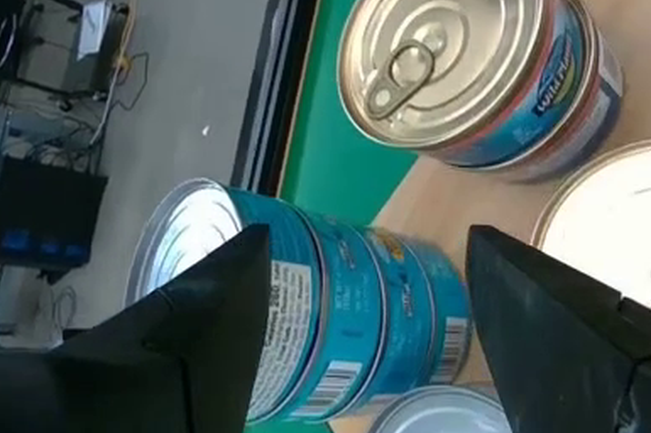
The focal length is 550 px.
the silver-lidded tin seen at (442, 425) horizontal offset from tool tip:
Right: 3.2 centimeters.
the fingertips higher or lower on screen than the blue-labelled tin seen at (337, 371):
Higher.
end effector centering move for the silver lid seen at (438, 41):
Right: 3.2 centimeters, up: 3.0 centimeters.
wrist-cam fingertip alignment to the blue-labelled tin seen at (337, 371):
Left: 0.3 centimeters, down: 7.7 centimeters.
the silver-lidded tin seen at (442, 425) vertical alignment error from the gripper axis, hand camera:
Down: 8.8 centimeters.
